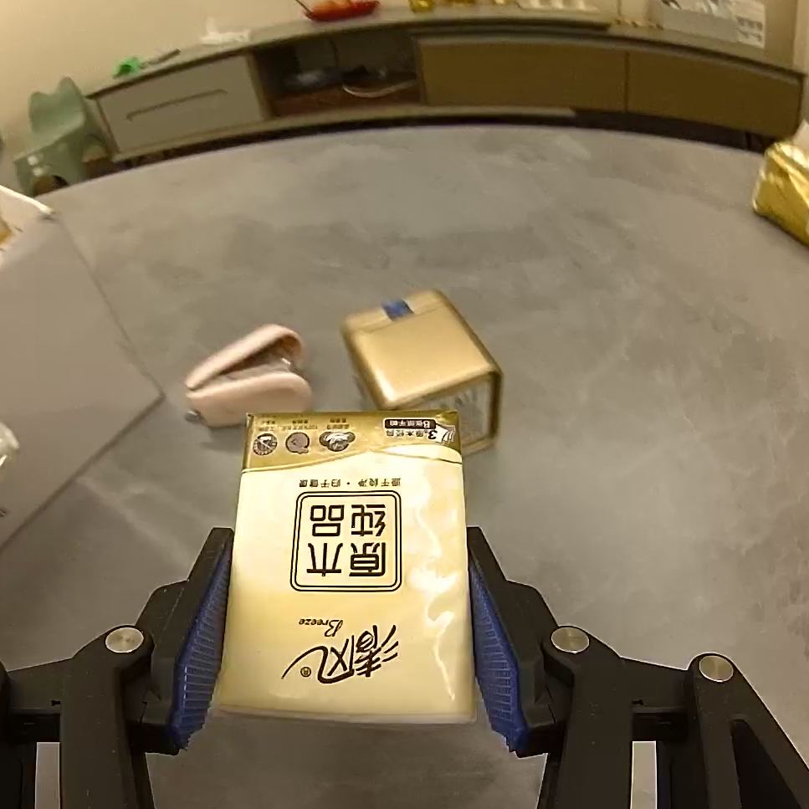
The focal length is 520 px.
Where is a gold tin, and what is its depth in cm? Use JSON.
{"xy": [415, 353], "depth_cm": 18.9}
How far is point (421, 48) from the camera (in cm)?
112.3
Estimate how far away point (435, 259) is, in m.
0.304
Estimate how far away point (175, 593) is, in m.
0.092
